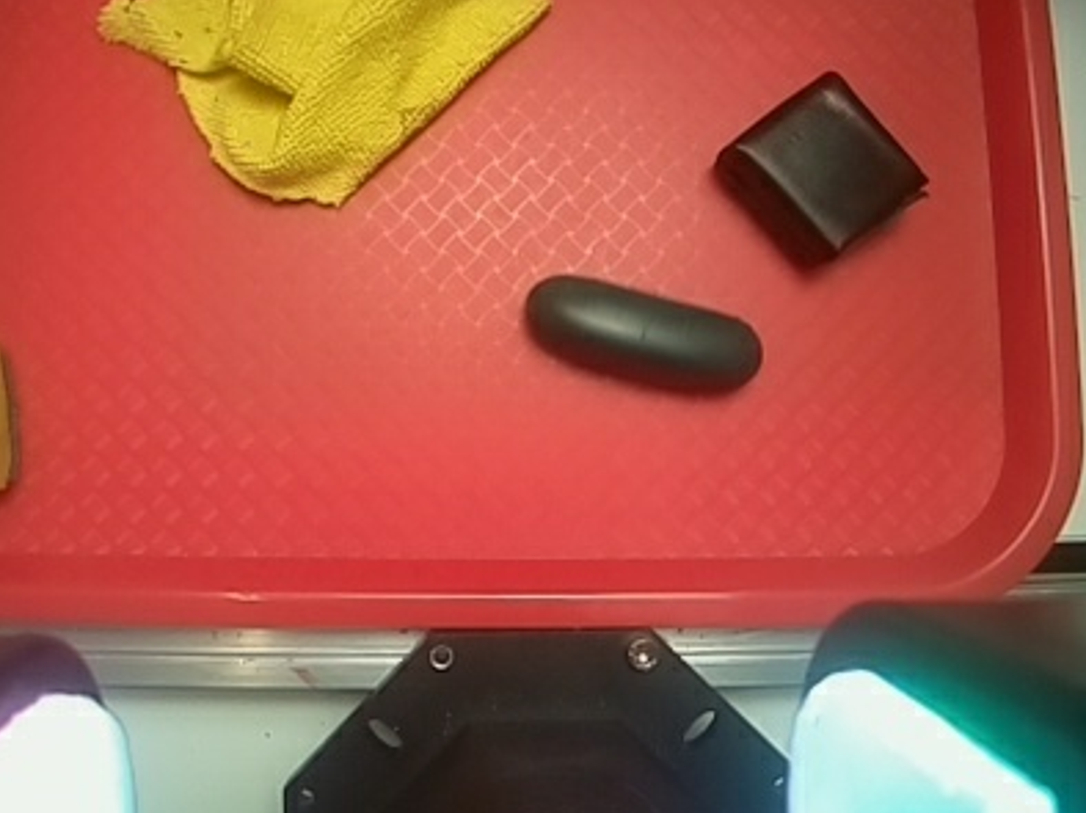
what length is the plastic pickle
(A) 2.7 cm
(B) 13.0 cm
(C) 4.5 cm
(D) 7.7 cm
D
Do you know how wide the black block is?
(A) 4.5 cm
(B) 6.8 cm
A
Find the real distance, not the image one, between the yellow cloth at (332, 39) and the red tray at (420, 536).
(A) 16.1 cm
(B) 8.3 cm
A
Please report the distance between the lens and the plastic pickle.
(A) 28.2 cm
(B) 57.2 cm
A
